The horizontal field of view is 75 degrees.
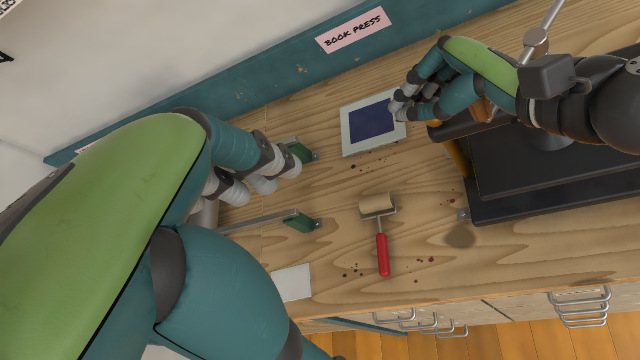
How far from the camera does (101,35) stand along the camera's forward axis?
3.310 ft

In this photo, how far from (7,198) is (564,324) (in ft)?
5.926

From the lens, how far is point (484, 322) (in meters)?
1.354

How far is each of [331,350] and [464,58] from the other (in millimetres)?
1607

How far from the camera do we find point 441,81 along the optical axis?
1.546 feet

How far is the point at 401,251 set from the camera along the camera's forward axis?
825 mm

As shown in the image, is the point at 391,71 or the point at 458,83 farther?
the point at 391,71

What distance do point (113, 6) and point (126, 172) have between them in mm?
1011

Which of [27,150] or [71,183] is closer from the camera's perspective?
[71,183]

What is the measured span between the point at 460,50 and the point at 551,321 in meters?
1.331

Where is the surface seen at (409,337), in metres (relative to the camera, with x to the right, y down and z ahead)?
(0.347, 0.610, 1.616)

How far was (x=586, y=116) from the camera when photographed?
32.8 cm

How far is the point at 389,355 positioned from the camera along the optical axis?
1.630 m

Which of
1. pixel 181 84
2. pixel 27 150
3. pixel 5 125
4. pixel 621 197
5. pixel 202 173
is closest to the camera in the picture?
pixel 202 173

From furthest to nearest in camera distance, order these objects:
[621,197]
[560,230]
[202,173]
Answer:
[560,230]
[621,197]
[202,173]

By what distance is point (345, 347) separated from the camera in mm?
1734

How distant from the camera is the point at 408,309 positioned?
1062mm

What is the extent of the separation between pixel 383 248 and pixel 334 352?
110.0 cm

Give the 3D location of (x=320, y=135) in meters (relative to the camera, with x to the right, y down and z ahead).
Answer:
(0.001, -0.112, 1.049)

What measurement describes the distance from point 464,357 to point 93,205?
1.640 metres

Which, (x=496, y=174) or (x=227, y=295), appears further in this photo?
(x=496, y=174)

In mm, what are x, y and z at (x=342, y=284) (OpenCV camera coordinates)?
(47, 217, 865)

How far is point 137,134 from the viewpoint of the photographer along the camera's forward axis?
11.3 cm
